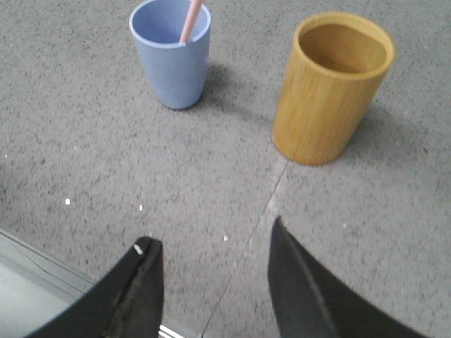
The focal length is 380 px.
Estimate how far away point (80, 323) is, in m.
0.071
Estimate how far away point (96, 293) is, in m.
0.082
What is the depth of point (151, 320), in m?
0.098
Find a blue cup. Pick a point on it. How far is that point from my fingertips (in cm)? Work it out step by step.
Where the fingertips would meet: at (216, 262), depth ≈ 11.7 cm
Blue cup: at (175, 65), depth ≈ 36.8 cm
Forward = object depth - fingertip depth = 36.8 - 11.7 = 25.1 cm
Right of the fingertips ≈ -3.3 cm
Down from the fingertips ≈ -12.0 cm
Distance = sqrt(forward^2 + right^2 + down^2) = sqrt(25.1^2 + (-3.3)^2 + (-12.0)^2) = 28.0 cm
